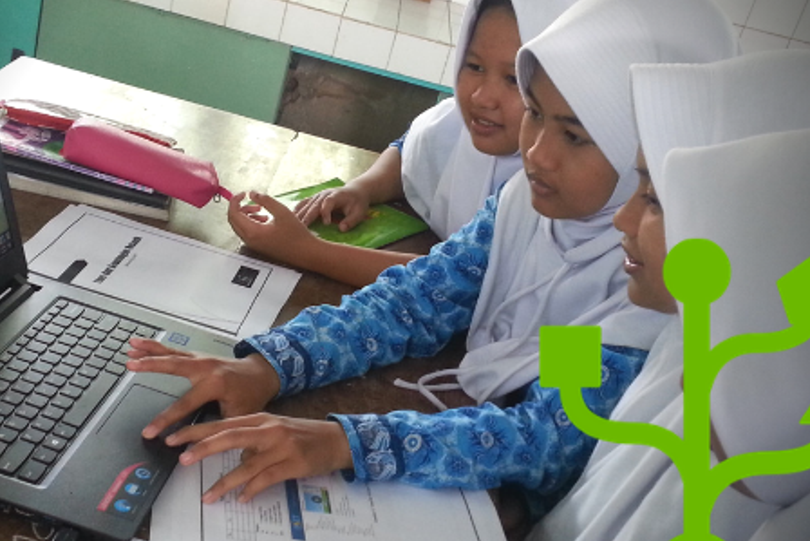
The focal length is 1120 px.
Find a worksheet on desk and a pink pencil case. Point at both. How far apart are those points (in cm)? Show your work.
Worksheet on desk: at (160, 270), depth ≈ 115.3 cm
Pink pencil case: at (141, 161), depth ≈ 124.5 cm
Offset across the image ≈ 12.7 cm
Depth offset = 124.5 − 115.3 = 9.2 cm
Total distance = √(offset across the image² + depth offset²) = √(12.7² + 9.2²) = 15.7 cm
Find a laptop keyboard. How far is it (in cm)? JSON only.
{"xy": [37, 393], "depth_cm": 91.3}
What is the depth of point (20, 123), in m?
1.296
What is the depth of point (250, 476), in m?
0.886
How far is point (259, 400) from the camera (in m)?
0.984
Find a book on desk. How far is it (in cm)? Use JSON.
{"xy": [67, 176], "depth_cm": 123.4}
